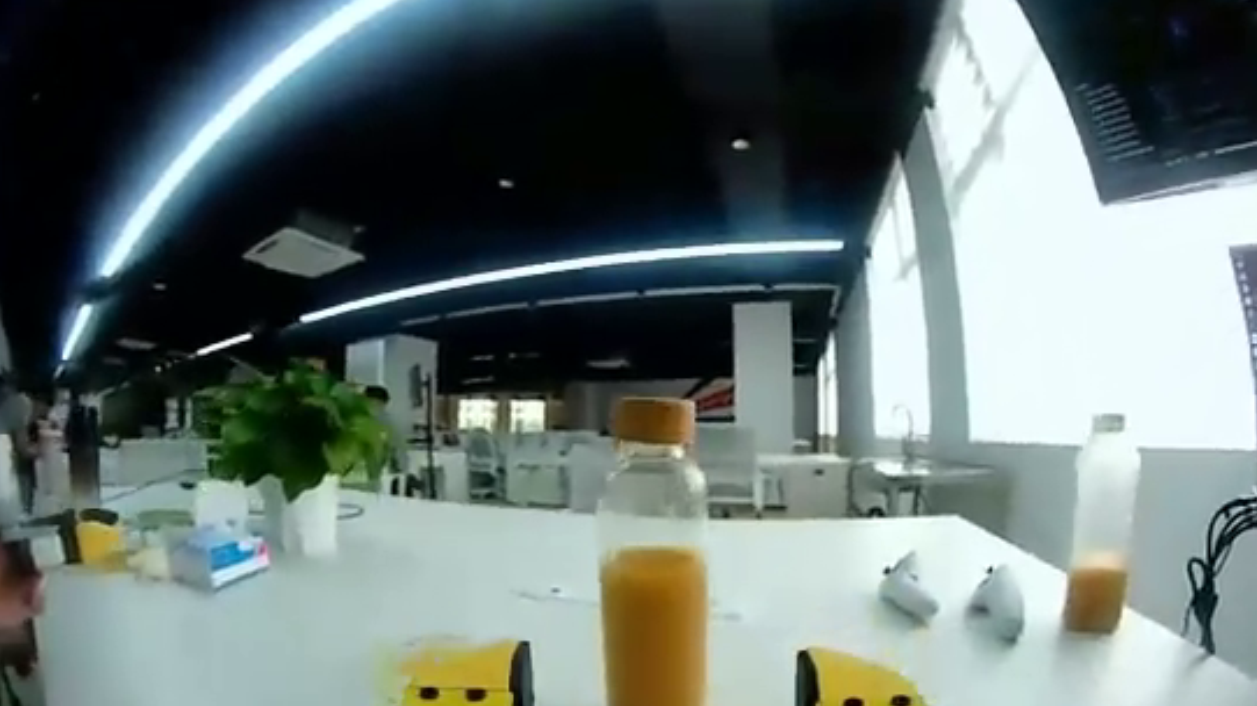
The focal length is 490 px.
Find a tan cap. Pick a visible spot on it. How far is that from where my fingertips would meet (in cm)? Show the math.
Where the fingertips would meet: pixel (720, 614), depth ≈ 12.8 cm
Tan cap: pixel (644, 419), depth ≈ 27.8 cm
Forward = object depth − fingertip depth = 27.8 − 12.8 = 15.0 cm
Right of the fingertips ≈ -3.1 cm
Down from the fingertips ≈ -5.2 cm
Total distance = √(forward² + right² + down²) = √(15.0² + (-3.1)² + (-5.2)²) = 16.2 cm
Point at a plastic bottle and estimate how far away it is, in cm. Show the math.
Position in the image: (654, 502)
Edge pixels: (601, 576), (706, 573)
Size in pixels = √((706 − 601)² + (576 − 573)²) = 105 px
True size ≈ 6.1 cm
Distance from the camera = focal length × true size ÷ size in pixels = 490 × 6.1 ÷ 105 = 28.5 cm
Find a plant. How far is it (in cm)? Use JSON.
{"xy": [298, 426], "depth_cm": 57.2}
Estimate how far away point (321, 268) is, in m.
3.431
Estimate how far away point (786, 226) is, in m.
3.845
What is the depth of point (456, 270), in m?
4.374
